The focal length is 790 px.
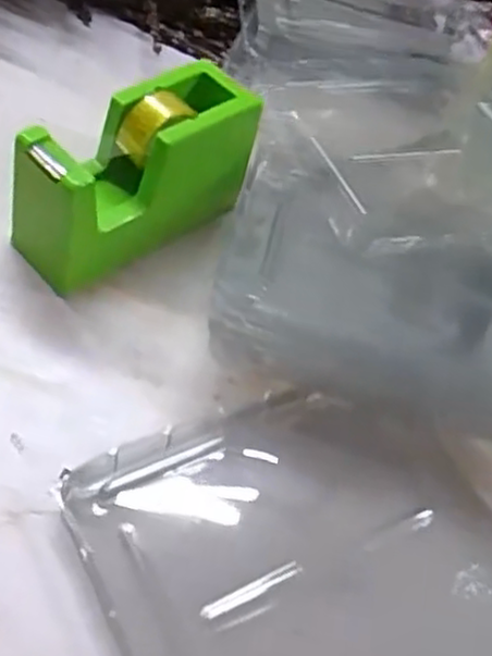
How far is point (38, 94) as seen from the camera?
502 mm

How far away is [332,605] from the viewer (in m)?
0.345

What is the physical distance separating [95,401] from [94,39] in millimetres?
311

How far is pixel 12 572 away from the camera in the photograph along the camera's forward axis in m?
0.312

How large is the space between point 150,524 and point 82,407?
6.5 centimetres

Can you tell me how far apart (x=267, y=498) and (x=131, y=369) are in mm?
88

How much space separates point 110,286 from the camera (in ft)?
1.346

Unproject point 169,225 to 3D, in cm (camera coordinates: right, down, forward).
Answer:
(-4.5, -5.8, 44.2)

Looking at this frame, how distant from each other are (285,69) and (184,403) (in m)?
0.226

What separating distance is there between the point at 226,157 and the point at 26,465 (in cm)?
19.9

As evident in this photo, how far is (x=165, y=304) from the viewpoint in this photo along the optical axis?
416 mm

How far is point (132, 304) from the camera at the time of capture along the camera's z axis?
16.03 inches

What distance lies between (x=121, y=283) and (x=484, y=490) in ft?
0.648

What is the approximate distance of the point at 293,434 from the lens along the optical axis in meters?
0.376

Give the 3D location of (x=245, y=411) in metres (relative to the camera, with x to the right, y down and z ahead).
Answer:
(-0.002, 0.038, 0.374)

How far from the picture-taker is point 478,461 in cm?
37.5

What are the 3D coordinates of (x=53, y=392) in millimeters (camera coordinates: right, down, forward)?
(-92, 30, 367)

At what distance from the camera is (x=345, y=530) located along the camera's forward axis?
14.30 inches
